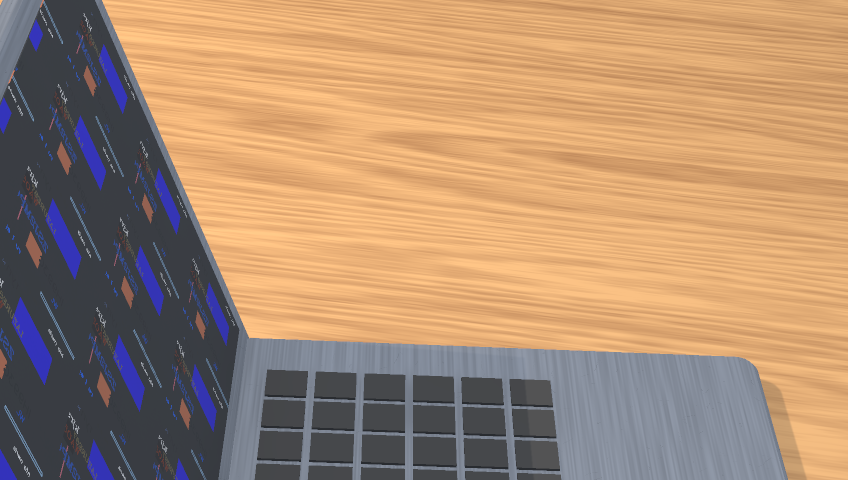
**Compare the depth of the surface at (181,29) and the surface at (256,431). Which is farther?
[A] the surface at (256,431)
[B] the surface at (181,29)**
[B] the surface at (181,29)

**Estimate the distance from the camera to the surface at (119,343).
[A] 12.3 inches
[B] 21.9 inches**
[B] 21.9 inches

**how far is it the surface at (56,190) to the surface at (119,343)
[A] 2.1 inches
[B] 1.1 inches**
[A] 2.1 inches

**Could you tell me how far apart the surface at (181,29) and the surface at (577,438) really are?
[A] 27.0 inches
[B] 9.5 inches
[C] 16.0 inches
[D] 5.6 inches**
[C] 16.0 inches

